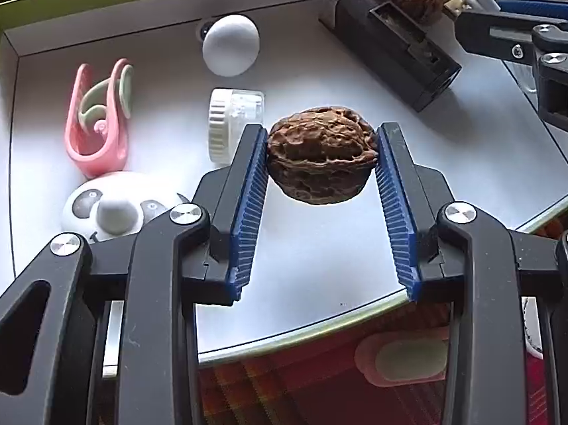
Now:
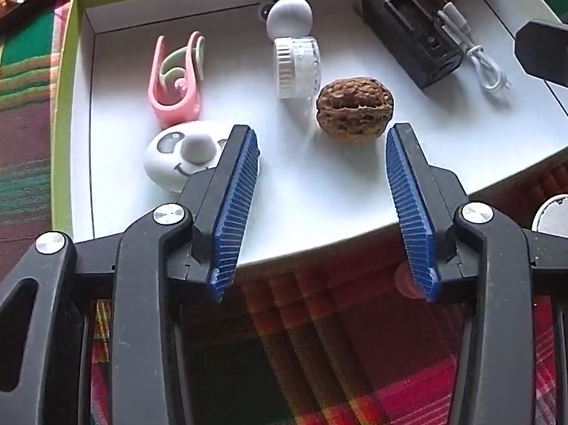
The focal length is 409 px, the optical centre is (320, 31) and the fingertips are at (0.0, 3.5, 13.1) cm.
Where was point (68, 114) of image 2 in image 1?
out of view
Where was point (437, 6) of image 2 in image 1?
[423, 23]
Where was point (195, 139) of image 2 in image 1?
[109, 206]
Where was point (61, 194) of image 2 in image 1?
out of view
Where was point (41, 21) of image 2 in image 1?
out of view
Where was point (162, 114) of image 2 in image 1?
[81, 164]
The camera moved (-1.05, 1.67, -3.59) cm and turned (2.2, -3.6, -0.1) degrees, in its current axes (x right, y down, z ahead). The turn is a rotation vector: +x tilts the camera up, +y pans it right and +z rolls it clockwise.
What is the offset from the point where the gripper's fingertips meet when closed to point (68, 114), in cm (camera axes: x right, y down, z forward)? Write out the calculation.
Same point in image 1: out of view, so can't triangulate
Depth ≈ 14.3 cm
Right of the camera ≈ -10.4 cm
Down from the camera ≈ 3.4 cm
Offset = (right, down, depth) − fingertips = (-10.4, 3.4, 14.3) − (0.0, 3.5, 13.1) = (-10.4, -0.1, 1.2) cm
Would closing now pinch that exact spot? no
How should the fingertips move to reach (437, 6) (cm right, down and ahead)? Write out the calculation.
Same point in image 1: (423, 23)
Lens distortion: small
Corrected for the turn = (423, 23) rotated by (-2.2, 3.6, 0.1) degrees = (451, 39)
Shift in y = 39 − 6 = 33 px
Pixels from centre = 39 − 31 = 8 px
Depth = (focal length × move down − pixels from centre × move ahead) ÷ shift = (409 × 1.67 − 8 × (-3.59)) ÷ 33 = (683.03 − (-28.72)) ÷ 33 = 711.75 ÷ 33 = 21.6 cm
Right of the camera ≈ 6.4 cm
Down from the camera ≈ -1.4 cm
Offset = (right, down, depth) − fingertips = (6.4, -1.4, 21.6) − (0.0, 3.5, 13.1) = (6.4, -4.9, 8.5) cm
Would closing now pinch that exact spot? no
